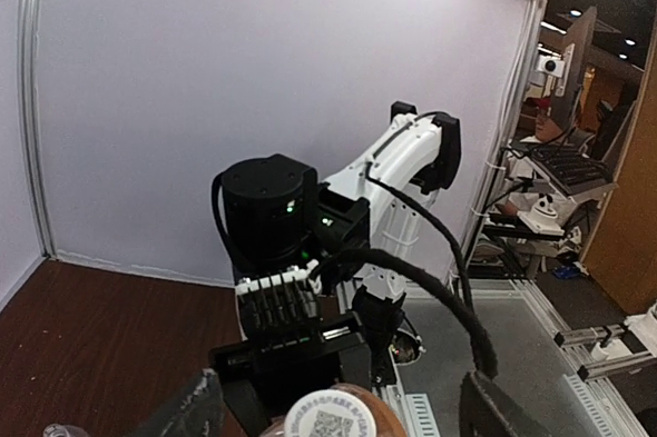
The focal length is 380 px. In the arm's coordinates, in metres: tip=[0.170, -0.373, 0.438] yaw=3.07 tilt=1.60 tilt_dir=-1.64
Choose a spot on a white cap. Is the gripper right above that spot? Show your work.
White cap: at (329, 421)
Spot straight below the gripper: (335, 416)
Error right in the image ~ -0.002 m
Error up in the image ~ -0.001 m
Image right, in the arm's axes = (cos(yaw), sin(yaw)) = (cos(3.07), sin(3.07)) = (-0.997, 0.072)
Image up, in the arm's axes = (-sin(yaw), cos(yaw)) = (-0.072, -0.997)
Move = error right * image right + error up * image up = -0.002 * (-0.997, 0.072) + (-0.001) * (-0.072, -0.997) = (0.002, 0.001) m
New position = tip + move = (0.170, -0.373) + (0.002, 0.001) = (0.172, -0.372) m
Distance to move = sqrt(0.002**2 + 0.001**2) = 0.002 m
Lined up (within 0.02 m)? 0.002 < 0.02, so yes
